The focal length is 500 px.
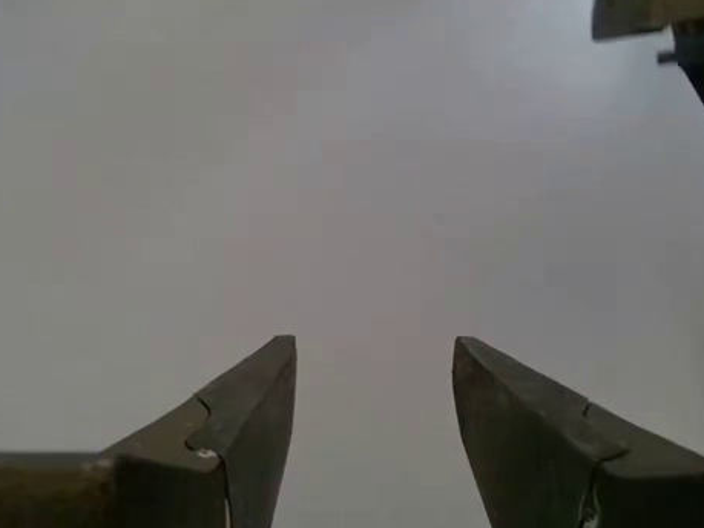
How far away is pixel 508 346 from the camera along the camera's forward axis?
23.2cm

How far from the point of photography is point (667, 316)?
24.9cm

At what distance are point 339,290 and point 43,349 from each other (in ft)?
0.436

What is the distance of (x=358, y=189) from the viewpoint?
265 millimetres

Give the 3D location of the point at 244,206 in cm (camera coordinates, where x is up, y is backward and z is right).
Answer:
(2.9, -25.2, -5.5)

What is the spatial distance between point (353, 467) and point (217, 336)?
0.265 ft

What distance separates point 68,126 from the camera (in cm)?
26.4

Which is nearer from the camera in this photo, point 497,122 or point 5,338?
point 5,338

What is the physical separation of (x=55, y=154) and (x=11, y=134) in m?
0.029

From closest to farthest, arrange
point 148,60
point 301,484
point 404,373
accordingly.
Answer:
point 301,484, point 404,373, point 148,60

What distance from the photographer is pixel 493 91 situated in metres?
0.310

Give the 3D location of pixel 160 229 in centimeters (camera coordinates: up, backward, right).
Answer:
(1.7, -24.0, -9.5)

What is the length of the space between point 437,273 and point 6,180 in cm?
22.3

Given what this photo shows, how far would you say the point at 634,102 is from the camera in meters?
0.320

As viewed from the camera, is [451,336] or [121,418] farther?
[451,336]

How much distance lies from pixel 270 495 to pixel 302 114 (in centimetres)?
24.0

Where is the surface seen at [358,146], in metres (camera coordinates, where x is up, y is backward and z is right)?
(0.065, -0.278, 0.003)

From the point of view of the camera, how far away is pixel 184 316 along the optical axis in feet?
0.723

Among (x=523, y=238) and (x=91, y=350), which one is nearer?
(x=91, y=350)

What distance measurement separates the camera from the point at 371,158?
275mm

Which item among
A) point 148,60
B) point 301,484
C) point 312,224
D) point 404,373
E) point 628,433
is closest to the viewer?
point 628,433

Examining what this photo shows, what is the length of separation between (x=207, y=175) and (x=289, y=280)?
0.244 feet

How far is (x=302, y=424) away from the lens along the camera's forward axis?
0.672 feet
